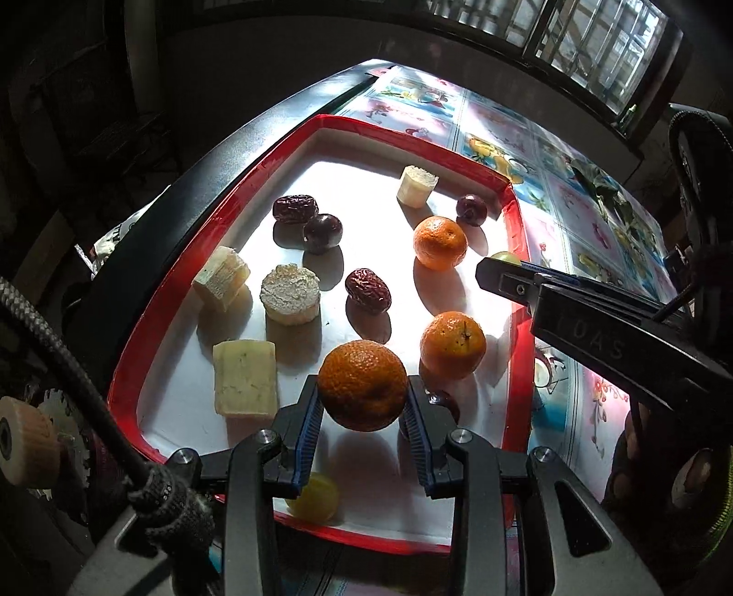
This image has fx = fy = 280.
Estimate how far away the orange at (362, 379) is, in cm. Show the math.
Real size ≈ 3.6 cm
Endpoints: (355, 430), (368, 340)
Size in the image = √((368 - 355)² + (430 - 340)²) = 91 px
Depth = focal length × real size / size in the image = 280 × 3.6 / 91 = 11.1 cm
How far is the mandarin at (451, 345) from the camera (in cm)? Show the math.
Real size ≈ 3.5 cm
Endpoints: (435, 374), (469, 316)
Size in the image = √((469 - 435)² + (374 - 316)²) = 67 px
Depth = focal length × real size / size in the image = 280 × 3.5 / 67 = 14.6 cm
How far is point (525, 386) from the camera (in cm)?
13.6
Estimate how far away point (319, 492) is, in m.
0.10
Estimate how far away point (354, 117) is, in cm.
29.3
